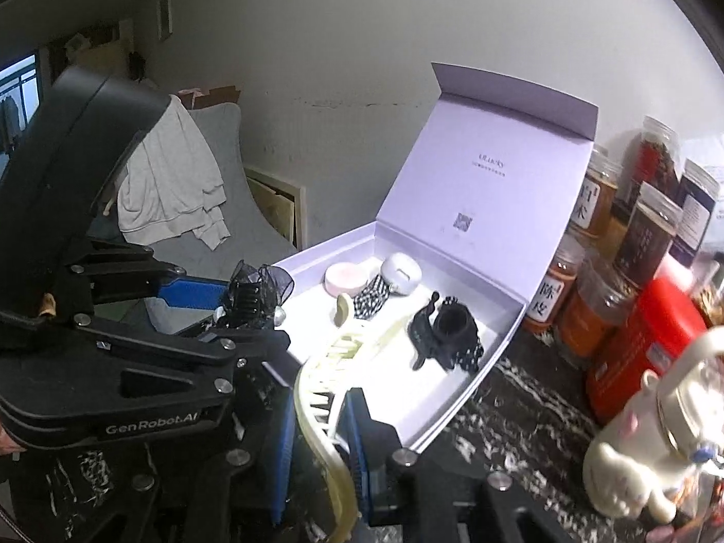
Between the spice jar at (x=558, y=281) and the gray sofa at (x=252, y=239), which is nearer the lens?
spice jar
